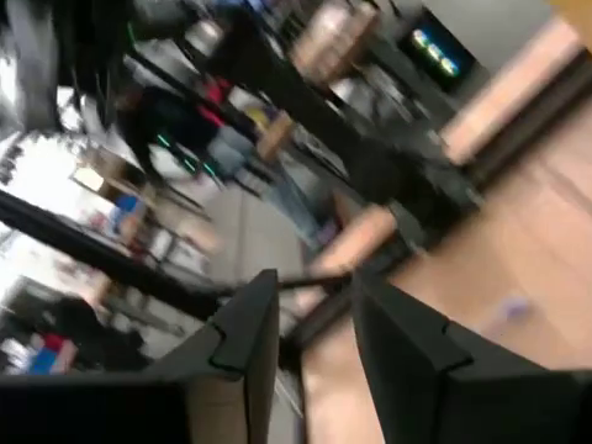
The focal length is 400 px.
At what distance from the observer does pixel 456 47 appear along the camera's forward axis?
224.9 centimetres

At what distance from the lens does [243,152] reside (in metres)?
2.041

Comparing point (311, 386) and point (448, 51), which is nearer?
point (311, 386)

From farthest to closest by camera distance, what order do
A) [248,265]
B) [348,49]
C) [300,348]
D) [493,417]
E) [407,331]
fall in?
1. [248,265]
2. [348,49]
3. [300,348]
4. [407,331]
5. [493,417]

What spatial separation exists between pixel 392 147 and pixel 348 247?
0.288 m

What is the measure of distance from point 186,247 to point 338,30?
367.2 centimetres

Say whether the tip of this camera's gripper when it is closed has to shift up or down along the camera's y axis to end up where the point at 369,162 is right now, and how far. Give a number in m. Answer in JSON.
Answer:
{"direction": "up", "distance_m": 0.095}

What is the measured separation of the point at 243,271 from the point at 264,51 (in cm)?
331.3

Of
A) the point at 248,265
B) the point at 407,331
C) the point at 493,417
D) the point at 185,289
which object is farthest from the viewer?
the point at 248,265

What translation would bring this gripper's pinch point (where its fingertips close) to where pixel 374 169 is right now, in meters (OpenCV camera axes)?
(0.094, -0.085, 0.411)

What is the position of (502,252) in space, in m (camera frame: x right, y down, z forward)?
(0.248, 0.036, 0.489)

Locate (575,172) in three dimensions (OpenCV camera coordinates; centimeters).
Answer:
(31.8, -5.7, 46.4)

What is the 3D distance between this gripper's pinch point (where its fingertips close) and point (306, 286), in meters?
0.540

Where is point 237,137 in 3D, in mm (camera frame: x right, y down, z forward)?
(-304, -436, 2054)

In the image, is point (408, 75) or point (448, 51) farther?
point (448, 51)

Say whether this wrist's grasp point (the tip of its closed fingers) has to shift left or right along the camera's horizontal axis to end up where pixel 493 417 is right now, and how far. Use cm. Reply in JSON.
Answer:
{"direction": "right", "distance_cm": 1.8}

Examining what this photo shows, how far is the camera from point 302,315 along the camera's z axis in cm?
75.7

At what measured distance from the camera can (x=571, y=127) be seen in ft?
1.641

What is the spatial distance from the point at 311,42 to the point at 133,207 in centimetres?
367.7

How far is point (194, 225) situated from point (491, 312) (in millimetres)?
5387

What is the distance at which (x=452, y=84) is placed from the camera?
2317 mm

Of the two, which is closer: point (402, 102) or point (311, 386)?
point (311, 386)

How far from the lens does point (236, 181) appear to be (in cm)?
205.4

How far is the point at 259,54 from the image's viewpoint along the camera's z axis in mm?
450

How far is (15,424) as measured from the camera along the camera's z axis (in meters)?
0.035

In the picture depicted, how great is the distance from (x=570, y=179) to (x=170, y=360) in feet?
1.734

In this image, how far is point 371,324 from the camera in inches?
3.55
